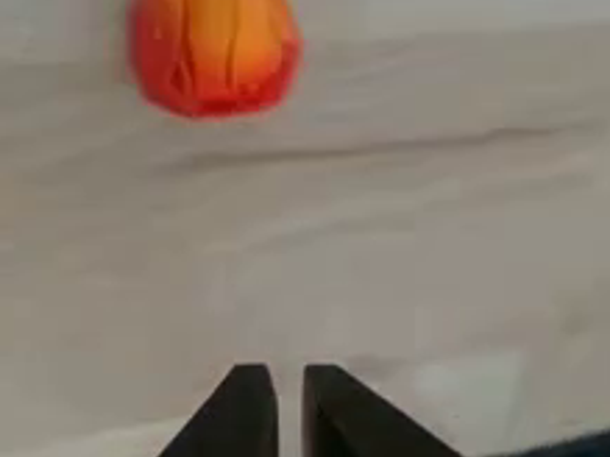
[INFO] depth to point column 215, row 204: 19 cm
[INFO] camera depth of point column 310, row 126: 19 cm
[INFO] depth of point column 502, row 444: 29 cm
[INFO] point column 497, row 193 camera depth: 23 cm
